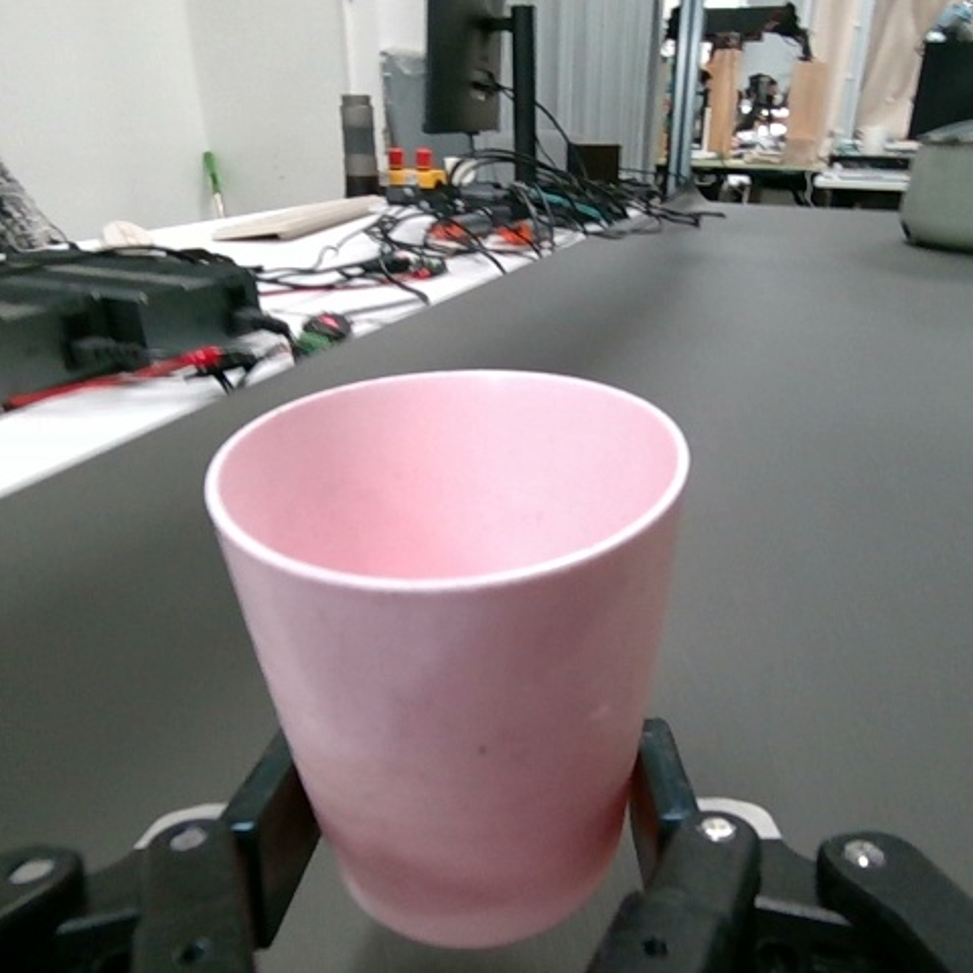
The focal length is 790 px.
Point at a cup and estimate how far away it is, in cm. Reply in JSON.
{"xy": [446, 542], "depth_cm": 15.8}
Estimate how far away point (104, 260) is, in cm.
66.3
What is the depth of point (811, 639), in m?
0.276
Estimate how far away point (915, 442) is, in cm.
44.4
